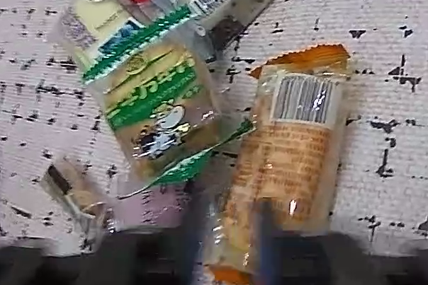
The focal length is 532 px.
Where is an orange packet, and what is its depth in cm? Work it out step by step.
Pixel: (293, 151)
Endpoints: (238, 154), (337, 178)
Size in pixels = √((337 - 238)² + (178 - 154)²) = 102 px
Physical size ≈ 4.0 cm
Depth = focal length · physical size / size in pixels = 532 · 4.0 / 102 = 20.9 cm
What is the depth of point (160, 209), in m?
0.225
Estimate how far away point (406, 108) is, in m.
0.201
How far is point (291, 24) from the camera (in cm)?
24.8
